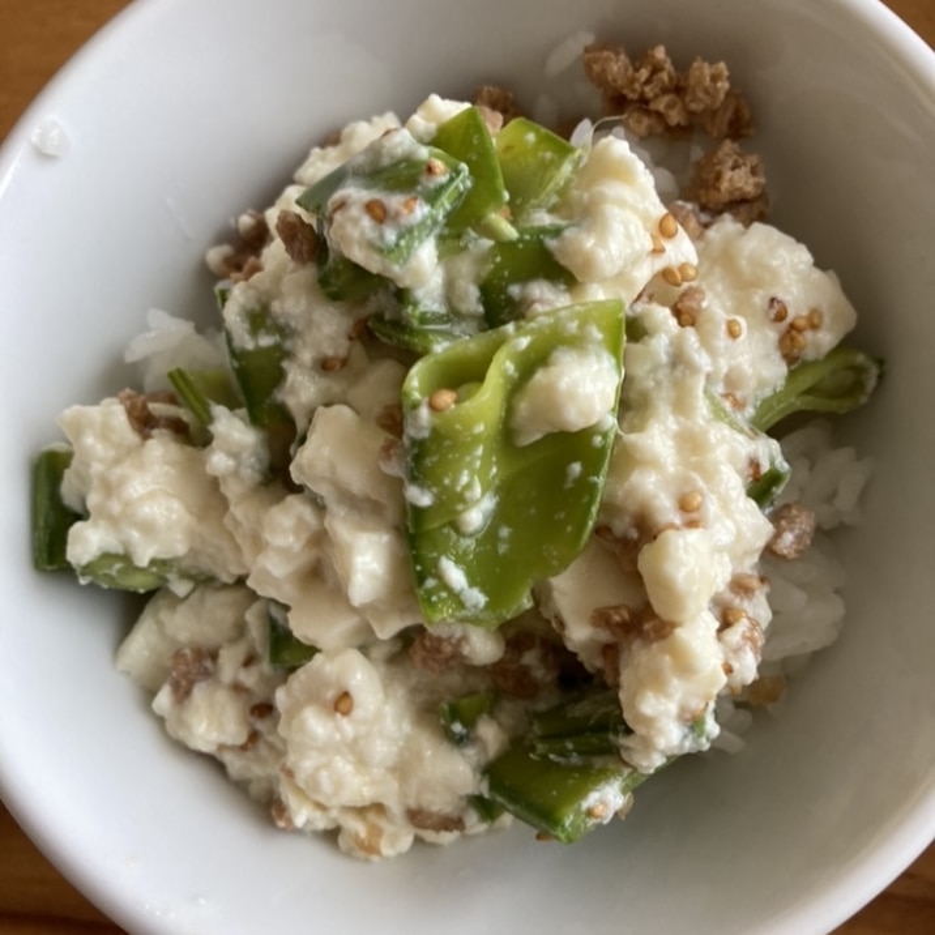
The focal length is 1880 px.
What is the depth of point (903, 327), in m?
0.244
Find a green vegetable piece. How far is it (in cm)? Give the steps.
Location: (496, 473)
Opposite edges: (457, 619), (543, 314)
Span in the image = √((543 − 457)² + (619 − 314)²) = 317 px
Actual span ≈ 3.7 cm
Depth = focal length × actual span ÷ span in the image = 1880 × 3.7 ÷ 317 = 21.9 cm
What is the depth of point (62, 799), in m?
0.227
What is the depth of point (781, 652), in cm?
24.3
